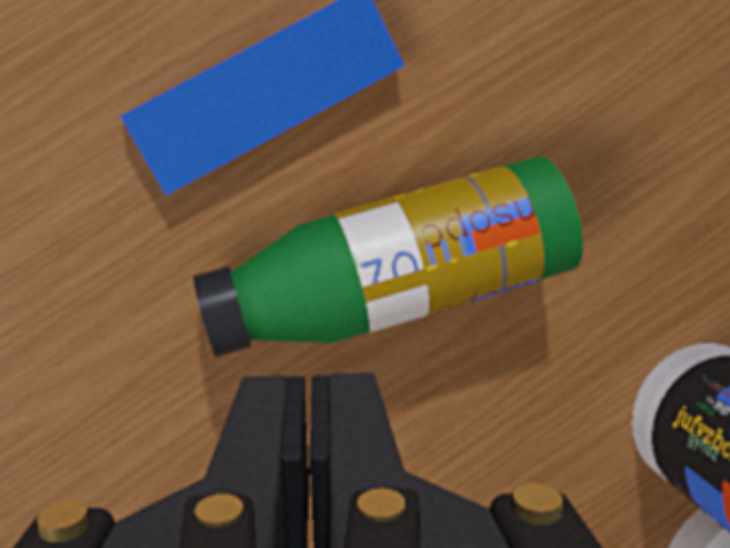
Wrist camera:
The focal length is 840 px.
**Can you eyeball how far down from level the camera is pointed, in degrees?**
72

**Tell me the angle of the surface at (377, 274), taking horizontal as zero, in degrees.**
8

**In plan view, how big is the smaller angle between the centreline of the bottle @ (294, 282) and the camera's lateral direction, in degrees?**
14

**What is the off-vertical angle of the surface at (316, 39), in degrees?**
90

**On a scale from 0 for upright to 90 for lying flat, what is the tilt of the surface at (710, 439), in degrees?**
0

